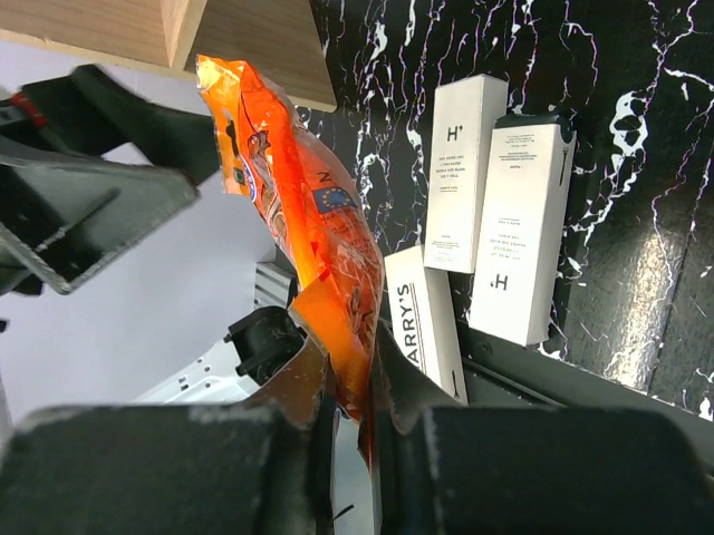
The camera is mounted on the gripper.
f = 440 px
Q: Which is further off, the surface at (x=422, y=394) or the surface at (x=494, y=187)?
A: the surface at (x=494, y=187)
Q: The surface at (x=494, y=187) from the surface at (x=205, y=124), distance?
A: 22.0 cm
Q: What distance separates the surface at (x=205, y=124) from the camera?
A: 27.9 cm
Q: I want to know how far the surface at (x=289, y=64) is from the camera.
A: 56.4 cm
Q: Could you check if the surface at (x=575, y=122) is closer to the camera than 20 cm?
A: no
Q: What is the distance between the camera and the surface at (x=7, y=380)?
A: 62.9 cm
